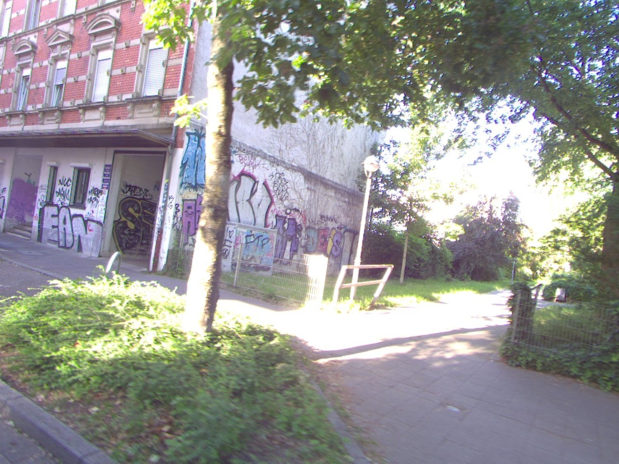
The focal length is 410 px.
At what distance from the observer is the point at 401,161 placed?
60.0ft

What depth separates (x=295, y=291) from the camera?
10433 mm

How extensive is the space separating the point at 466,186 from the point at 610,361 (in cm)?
1253

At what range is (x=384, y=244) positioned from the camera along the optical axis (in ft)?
68.9

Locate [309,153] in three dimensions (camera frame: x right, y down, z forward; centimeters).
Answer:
(2, -299, 1644)

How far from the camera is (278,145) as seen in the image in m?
14.9

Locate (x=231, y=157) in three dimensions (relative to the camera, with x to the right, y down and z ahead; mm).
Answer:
(-849, -782, 4584)

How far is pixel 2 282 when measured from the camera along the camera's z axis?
8224 mm

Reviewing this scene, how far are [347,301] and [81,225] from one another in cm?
960

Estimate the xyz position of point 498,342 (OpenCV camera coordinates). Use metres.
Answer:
(3.86, 2.18, 8.21)

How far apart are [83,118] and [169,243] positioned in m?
6.43

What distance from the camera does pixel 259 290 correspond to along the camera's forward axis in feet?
32.9

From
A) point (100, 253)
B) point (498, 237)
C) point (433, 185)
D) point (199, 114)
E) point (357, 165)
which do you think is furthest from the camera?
point (498, 237)

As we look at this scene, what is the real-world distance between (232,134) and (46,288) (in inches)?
240

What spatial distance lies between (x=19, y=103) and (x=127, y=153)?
9051 mm

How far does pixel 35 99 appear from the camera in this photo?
1685cm

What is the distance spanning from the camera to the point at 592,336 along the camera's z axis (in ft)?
27.3

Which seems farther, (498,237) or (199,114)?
(498,237)

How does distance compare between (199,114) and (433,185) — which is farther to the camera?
(433,185)

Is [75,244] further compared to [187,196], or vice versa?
[75,244]

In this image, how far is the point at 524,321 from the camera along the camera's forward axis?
7.18 m

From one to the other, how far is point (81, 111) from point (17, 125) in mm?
5106

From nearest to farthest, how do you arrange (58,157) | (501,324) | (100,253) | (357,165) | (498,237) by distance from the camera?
1. (501,324)
2. (100,253)
3. (58,157)
4. (357,165)
5. (498,237)
